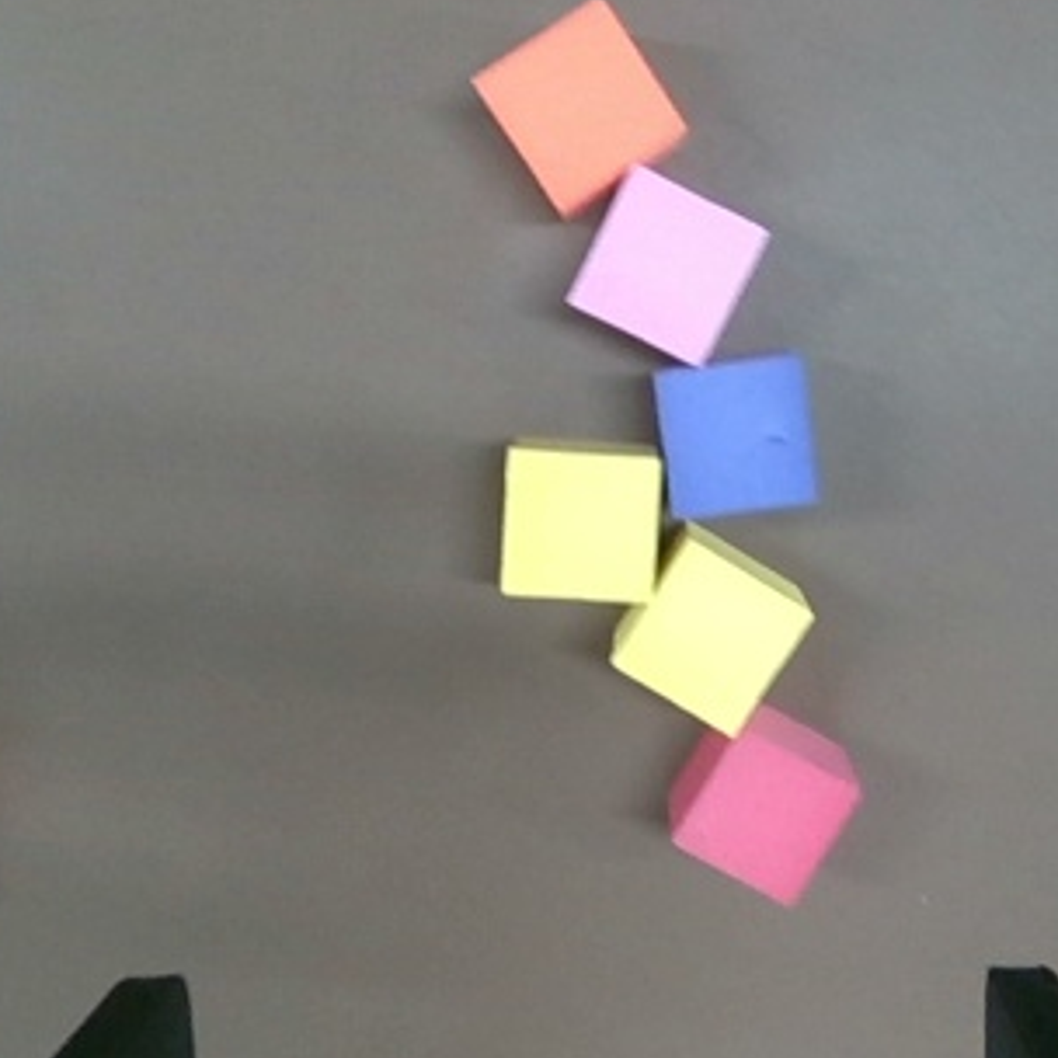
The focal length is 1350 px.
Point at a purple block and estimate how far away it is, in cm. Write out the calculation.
Pixel: (666, 266)
Endpoints: (632, 336), (702, 196)
Size in pixels = √((702 − 632)² + (336 − 196)²) = 157 px
Physical size ≈ 6.1 cm
Depth = focal length × physical size / size in pixels = 1350 × 6.1 / 157 = 52.5 cm
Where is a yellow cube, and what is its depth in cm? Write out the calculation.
Pixel: (722, 621)
Endpoints: (669, 697), (754, 561)
Size in pixels = √((754 − 669)² + (697 − 561)²) = 160 px
Physical size ≈ 6.7 cm
Depth = focal length × physical size / size in pixels = 1350 × 6.7 / 160 = 56.5 cm
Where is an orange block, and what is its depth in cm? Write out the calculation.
Pixel: (582, 109)
Endpoints: (535, 36), (625, 172)
Size in pixels = √((625 − 535)² + (172 − 36)²) = 163 px
Physical size ≈ 6.2 cm
Depth = focal length × physical size / size in pixels = 1350 × 6.2 / 163 = 51.3 cm
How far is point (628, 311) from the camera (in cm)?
53.6
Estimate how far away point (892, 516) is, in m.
0.604
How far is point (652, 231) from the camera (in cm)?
53.0
